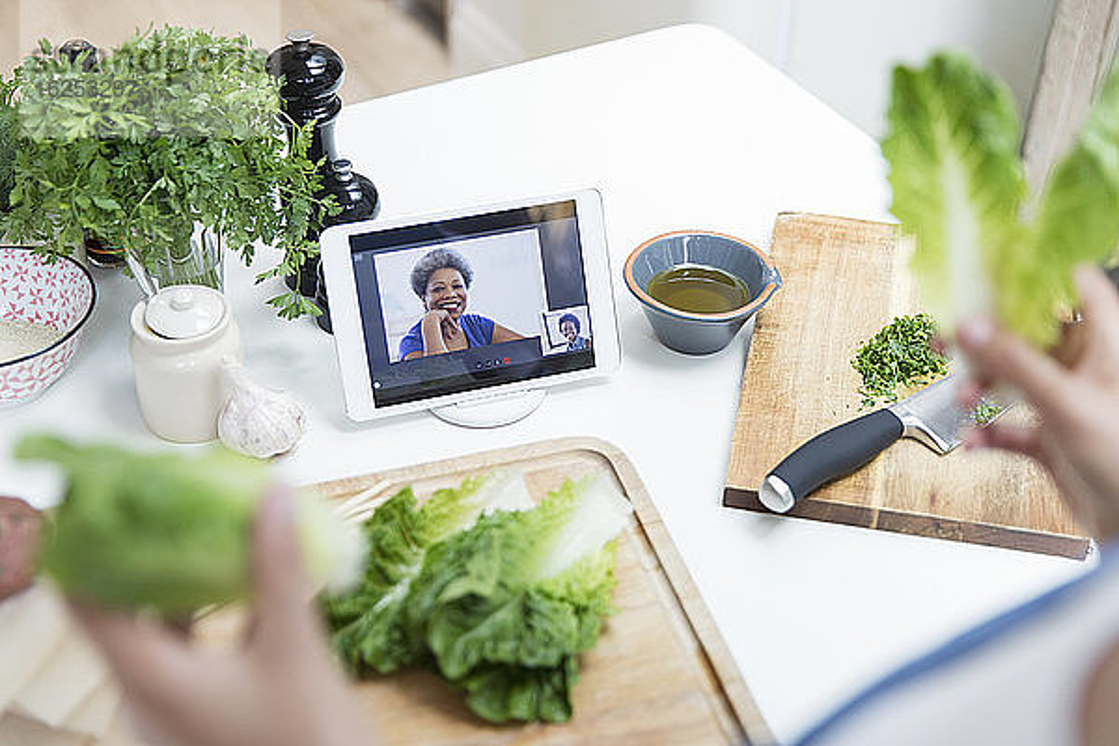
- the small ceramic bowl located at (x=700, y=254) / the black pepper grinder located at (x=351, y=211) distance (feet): 1
